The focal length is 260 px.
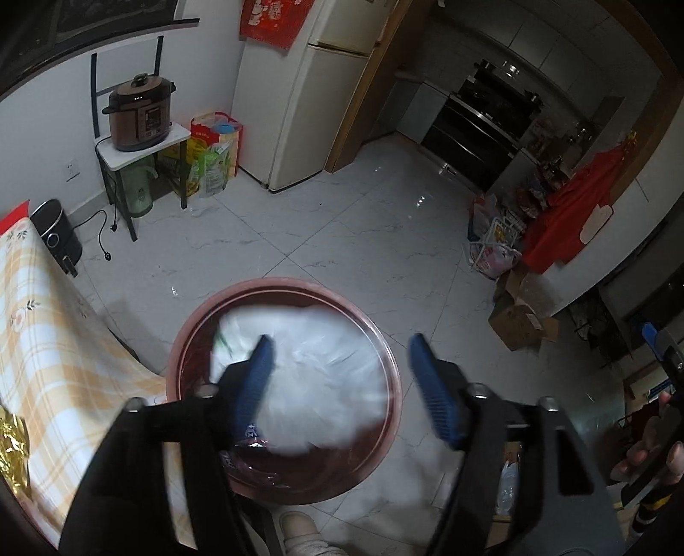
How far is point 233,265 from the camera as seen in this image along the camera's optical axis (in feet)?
3.58

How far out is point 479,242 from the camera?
5.657 ft

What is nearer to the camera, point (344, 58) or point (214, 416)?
point (214, 416)

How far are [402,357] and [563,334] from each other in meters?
1.93

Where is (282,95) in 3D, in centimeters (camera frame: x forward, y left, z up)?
(99.7, 27.9, 83.1)

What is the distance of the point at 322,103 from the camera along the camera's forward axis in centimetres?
113.2

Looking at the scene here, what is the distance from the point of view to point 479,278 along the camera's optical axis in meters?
1.69

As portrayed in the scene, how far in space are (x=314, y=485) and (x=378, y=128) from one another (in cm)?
257.9

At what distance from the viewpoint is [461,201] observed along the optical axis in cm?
231.0

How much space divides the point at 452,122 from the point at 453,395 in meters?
2.93

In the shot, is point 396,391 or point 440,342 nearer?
point 396,391

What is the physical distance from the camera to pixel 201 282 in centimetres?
99.0

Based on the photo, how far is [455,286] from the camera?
1.54 metres

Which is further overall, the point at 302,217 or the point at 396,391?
the point at 302,217

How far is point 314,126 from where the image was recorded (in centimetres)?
124.0

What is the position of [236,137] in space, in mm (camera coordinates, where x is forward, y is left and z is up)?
(1206, 572, 741)

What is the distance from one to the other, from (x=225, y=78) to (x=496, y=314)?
7.128ft
